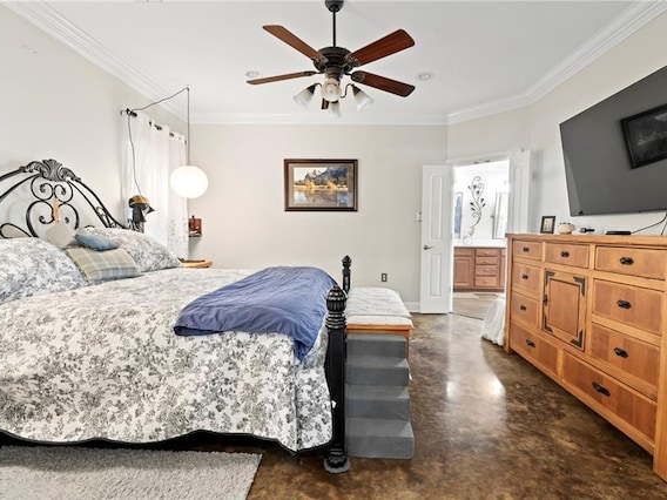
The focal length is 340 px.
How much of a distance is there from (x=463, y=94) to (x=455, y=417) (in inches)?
135

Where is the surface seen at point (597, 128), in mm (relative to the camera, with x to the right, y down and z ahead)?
(2039, -939, 2562)

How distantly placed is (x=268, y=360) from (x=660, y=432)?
190 centimetres

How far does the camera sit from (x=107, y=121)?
3.32m

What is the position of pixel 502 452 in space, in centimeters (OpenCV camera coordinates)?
(90, 108, 180)

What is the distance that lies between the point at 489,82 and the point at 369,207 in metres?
2.04

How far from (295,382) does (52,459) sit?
1310 millimetres

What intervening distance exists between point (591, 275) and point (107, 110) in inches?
166

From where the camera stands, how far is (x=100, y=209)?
3.27 metres

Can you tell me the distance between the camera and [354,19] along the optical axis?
2517 millimetres

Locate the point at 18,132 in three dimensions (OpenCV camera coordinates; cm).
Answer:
(-218, -82, 247)

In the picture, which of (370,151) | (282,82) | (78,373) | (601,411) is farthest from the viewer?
(370,151)

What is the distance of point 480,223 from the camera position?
275 inches

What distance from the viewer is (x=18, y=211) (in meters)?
2.53

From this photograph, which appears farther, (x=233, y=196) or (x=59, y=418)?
(x=233, y=196)

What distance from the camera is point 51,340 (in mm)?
1658

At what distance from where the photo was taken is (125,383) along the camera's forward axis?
1661 millimetres

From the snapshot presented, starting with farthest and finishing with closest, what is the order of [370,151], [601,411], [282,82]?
[370,151] > [282,82] > [601,411]

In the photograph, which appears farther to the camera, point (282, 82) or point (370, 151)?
point (370, 151)

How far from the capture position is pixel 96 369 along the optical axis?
164 centimetres

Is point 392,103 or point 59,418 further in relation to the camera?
point 392,103

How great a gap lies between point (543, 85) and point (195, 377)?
413 cm

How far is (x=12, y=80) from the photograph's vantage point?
243cm
